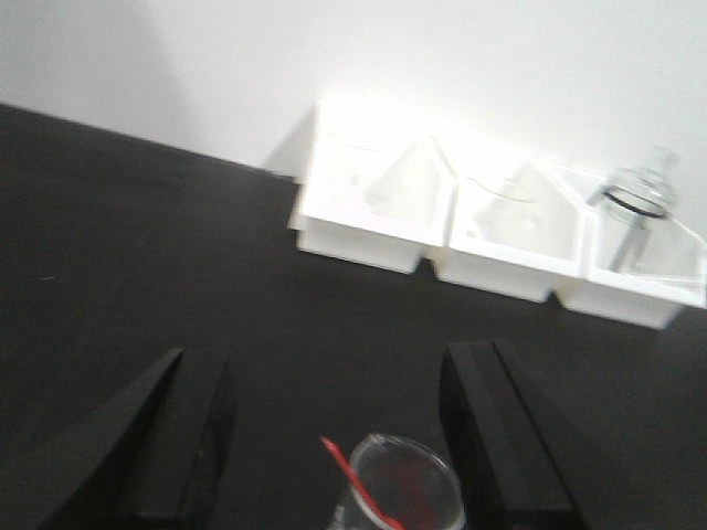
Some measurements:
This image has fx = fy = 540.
How far does the camera sit from the spot at (120, 410)? No need to be exact.
0.09m
Now find how far the spot at (155, 349) is from the spot at (645, 400). No need to be exact.
0.45m
Please tell me the depth of the spot at (504, 452) as seen from the camera. No need to be exact.
0.08m
